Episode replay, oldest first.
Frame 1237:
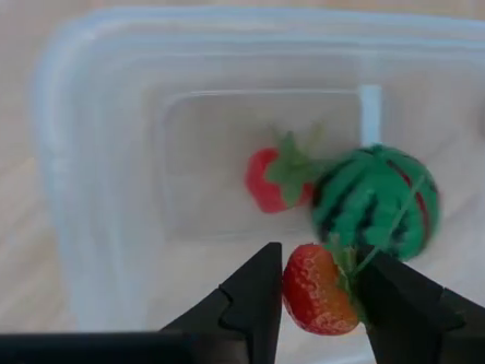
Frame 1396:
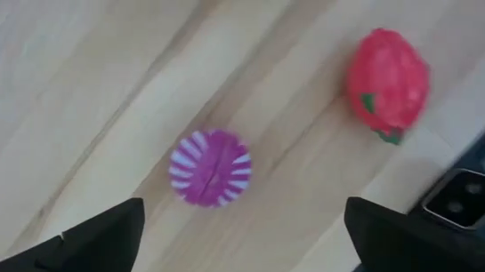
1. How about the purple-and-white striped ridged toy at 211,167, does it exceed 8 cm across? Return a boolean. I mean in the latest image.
False
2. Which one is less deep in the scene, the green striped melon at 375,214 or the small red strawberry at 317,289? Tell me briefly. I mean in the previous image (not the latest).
The small red strawberry, it seems.
